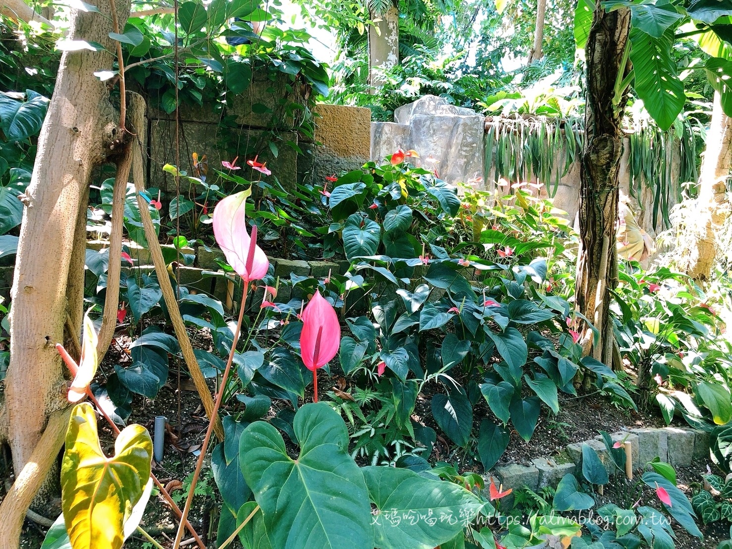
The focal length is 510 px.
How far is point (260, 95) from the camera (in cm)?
347.8
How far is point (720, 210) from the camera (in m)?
4.037
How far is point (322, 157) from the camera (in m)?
4.123
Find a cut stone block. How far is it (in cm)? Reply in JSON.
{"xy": [518, 476], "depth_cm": 239.4}
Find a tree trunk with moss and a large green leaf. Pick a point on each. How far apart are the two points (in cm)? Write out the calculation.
Tree trunk with moss: at (601, 173), depth ≈ 276.6 cm
Large green leaf: at (656, 76), depth ≈ 228.5 cm
Gap across the image ≈ 34.2 cm
Depth gap = 276.6 - 228.5 = 48.1 cm
Total distance = √(gap across the image² + depth gap²) = √(34.2² + 48.1²) = 59.0 cm
